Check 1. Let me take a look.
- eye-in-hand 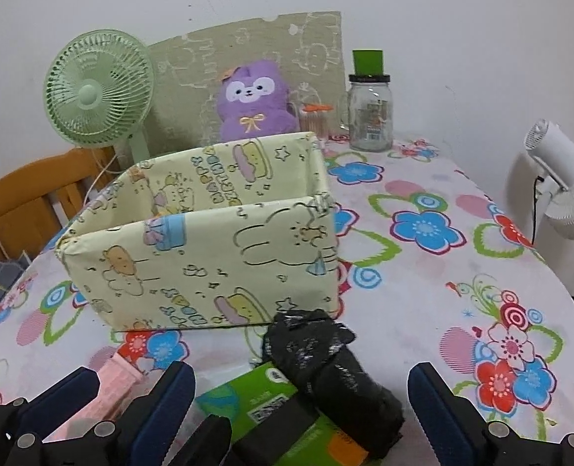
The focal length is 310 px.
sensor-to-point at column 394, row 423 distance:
120 mm.
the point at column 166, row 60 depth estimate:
558 mm.
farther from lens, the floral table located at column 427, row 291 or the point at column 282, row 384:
The floral table located at column 427, row 291.
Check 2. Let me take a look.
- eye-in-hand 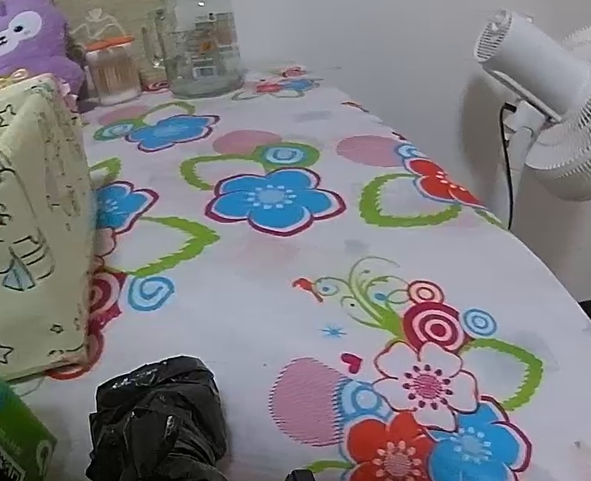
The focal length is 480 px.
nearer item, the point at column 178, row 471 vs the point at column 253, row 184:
The point at column 178, row 471.
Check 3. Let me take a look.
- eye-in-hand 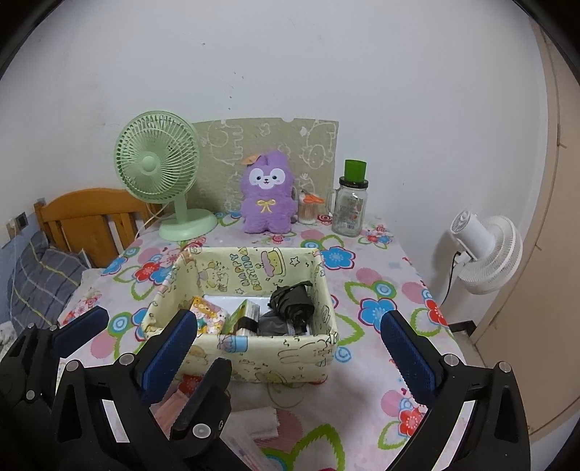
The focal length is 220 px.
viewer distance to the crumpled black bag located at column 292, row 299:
243 mm.
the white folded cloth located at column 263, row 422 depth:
176 mm.
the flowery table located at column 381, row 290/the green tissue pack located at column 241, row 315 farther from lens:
The flowery table.
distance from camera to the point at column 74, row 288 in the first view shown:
296 mm.
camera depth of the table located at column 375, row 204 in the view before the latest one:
277 mm.
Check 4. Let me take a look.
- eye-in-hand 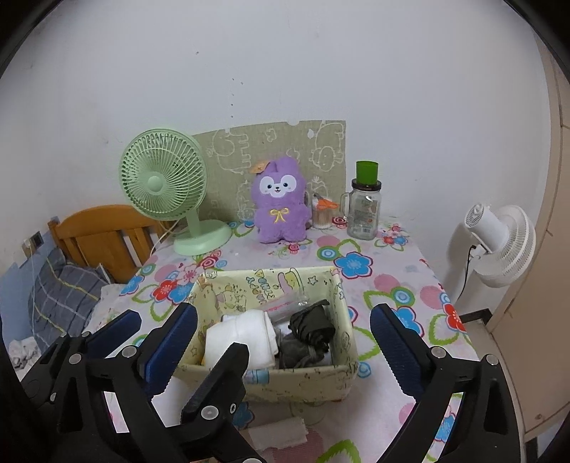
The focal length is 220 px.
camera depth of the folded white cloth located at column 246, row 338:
220 mm.
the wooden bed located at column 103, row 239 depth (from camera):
714 mm.
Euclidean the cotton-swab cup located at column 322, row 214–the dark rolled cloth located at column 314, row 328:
378 mm.
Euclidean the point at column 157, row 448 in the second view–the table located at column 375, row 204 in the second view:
205 mm.
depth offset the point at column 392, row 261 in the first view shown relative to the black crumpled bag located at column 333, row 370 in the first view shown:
122 mm.
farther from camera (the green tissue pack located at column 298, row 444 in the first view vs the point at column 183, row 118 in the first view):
The point at column 183, row 118 in the first view.
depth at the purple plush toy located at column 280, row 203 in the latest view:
509 mm.
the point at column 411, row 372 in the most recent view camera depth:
64 mm.
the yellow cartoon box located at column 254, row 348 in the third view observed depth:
180 mm.
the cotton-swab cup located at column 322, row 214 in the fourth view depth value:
555 mm.
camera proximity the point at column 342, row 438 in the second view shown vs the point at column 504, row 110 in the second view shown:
The point at column 342, row 438 in the second view shown.
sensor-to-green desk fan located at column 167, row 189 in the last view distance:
394 mm.
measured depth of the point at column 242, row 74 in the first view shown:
540 mm.
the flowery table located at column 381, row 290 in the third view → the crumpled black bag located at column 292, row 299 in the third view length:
212 mm.
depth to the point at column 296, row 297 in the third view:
246 mm.
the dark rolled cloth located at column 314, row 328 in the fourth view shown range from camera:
222 mm.
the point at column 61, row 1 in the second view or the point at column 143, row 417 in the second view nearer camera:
The point at column 143, row 417 in the second view.
